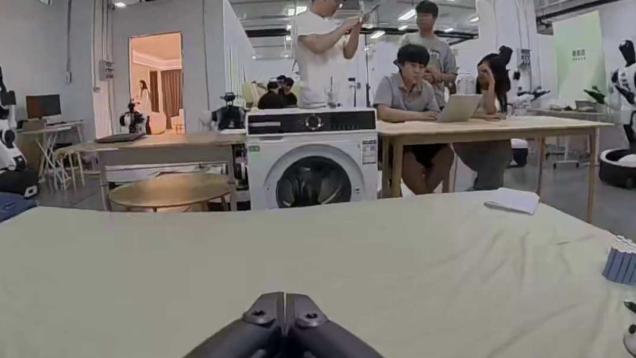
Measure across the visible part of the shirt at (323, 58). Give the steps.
Actual span ≈ 30.7 cm
Edge pixels: (295, 60), (343, 57)
Apparent span = √((343 - 295)² + (60 - 57)²) = 48 px
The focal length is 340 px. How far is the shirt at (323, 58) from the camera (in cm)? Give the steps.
Depth = focal length · actual span / apparent span = 340 · 30.7 / 48 = 217.5 cm
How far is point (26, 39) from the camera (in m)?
4.32
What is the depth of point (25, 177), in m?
2.94
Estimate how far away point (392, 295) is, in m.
0.49
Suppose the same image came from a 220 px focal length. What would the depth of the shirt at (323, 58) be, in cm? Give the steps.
Depth = focal length · actual span / apparent span = 220 · 30.7 / 48 = 140.7 cm
